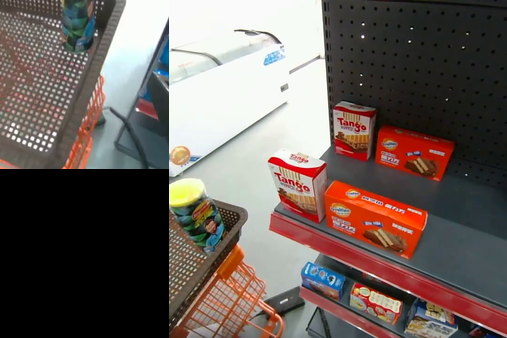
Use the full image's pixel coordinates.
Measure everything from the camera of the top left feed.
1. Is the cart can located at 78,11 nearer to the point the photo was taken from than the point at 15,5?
Yep.
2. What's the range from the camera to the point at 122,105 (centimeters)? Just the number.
116.2
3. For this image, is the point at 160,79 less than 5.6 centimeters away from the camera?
Nope.
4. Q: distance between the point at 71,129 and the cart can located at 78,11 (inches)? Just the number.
7.1
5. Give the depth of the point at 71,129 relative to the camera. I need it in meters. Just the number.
0.324
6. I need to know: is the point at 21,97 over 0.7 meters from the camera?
Nope.
